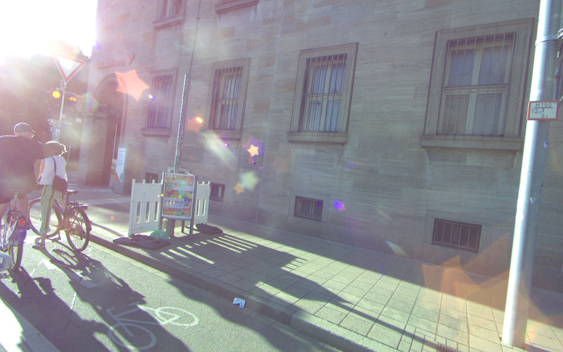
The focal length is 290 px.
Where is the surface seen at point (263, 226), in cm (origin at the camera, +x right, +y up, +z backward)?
(-54, -115, -819)

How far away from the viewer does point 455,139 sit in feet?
19.2

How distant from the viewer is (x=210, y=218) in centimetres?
852

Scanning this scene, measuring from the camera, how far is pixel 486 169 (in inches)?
222

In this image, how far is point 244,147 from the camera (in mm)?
8776

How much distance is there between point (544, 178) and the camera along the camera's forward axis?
3041 mm

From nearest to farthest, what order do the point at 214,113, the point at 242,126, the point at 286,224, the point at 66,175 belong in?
the point at 66,175 < the point at 286,224 < the point at 242,126 < the point at 214,113

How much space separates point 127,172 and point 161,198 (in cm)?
670

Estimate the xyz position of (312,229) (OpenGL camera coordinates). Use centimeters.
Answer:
(77, -113, -744)

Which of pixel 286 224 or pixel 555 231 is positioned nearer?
pixel 555 231

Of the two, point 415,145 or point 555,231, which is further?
point 415,145

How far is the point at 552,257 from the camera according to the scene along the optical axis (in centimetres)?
497

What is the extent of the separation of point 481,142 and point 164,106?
1022 cm

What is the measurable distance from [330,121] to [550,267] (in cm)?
527

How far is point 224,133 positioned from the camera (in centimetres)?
908

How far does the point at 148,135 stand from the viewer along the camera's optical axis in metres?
11.2

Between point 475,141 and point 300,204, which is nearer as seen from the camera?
point 475,141

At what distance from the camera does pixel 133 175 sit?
1165 cm

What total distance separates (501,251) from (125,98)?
533 inches

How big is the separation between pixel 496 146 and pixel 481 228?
1557 millimetres

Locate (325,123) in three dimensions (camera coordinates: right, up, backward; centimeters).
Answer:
(111, 150, -746)

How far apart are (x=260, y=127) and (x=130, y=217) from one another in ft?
14.0

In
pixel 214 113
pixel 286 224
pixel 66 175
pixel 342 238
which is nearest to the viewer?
pixel 66 175
